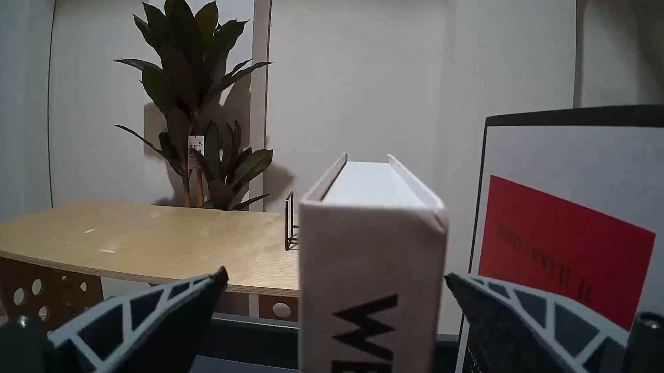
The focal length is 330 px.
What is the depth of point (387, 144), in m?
1.53
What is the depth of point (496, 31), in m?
1.26
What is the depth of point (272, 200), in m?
1.61
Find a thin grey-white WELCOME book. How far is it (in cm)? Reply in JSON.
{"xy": [374, 227], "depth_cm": 6.5}
